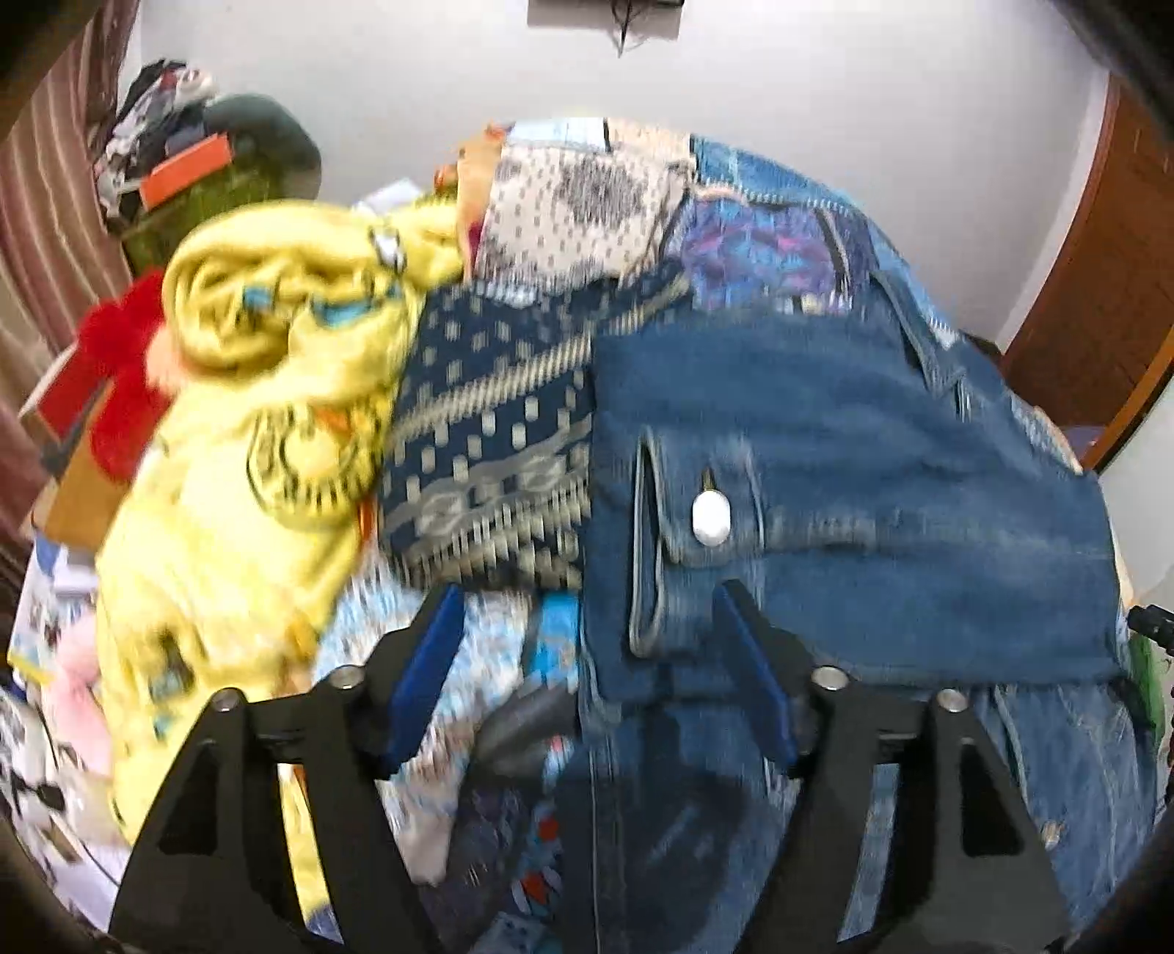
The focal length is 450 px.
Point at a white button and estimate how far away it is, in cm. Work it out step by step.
Position in the image: (710, 518)
Endpoints: (711, 490), (711, 547)
Span in pixels = 547 - 490 = 57 px
True span ~ 2.4 cm
Distance = focal length * true span / span in pixels = 450 * 2.4 / 57 = 18.9 cm
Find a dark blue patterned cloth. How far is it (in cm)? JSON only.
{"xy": [492, 448], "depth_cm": 23.6}
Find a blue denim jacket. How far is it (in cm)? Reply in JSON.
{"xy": [844, 456], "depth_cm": 20.8}
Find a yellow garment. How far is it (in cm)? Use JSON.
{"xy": [243, 412], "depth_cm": 23.5}
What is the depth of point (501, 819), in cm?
15.5
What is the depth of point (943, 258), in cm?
126.0
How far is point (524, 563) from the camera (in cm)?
21.1
